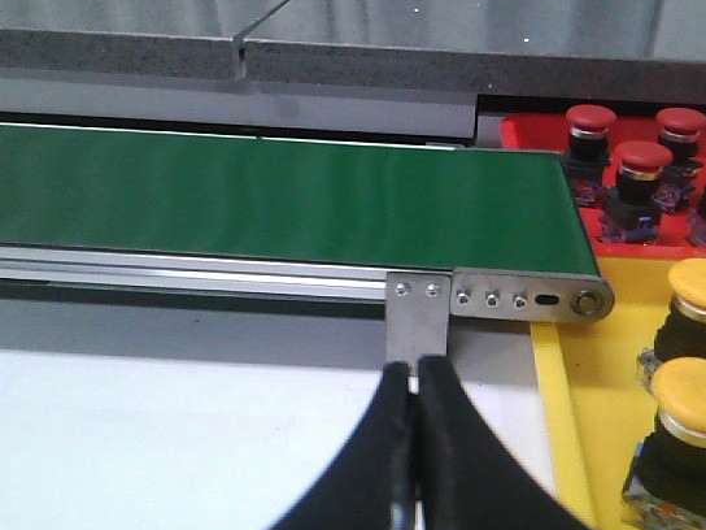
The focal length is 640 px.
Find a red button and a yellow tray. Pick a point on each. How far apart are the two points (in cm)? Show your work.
Red button: at (587, 116), depth ≈ 49.1 cm
Yellow tray: at (598, 408), depth ≈ 33.3 cm
Gap across the image ≈ 18.4 cm
Depth gap = 49.1 − 33.3 = 15.8 cm
Distance = √(gap across the image² + depth gap²) = √(18.4² + 15.8²) = 24.3 cm
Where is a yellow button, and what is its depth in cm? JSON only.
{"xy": [696, 391], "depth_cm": 24.4}
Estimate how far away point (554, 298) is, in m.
0.325
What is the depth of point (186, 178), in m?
0.396
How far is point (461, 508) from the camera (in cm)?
6.9
